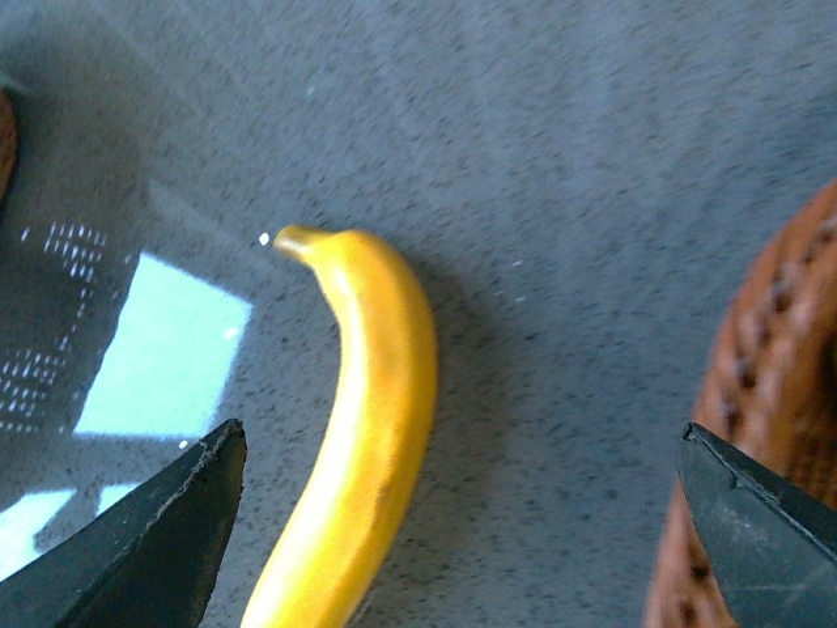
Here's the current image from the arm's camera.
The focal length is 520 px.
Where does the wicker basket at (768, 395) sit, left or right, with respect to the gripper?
For the wicker basket at (768, 395), it's right.
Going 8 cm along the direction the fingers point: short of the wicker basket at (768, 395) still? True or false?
False
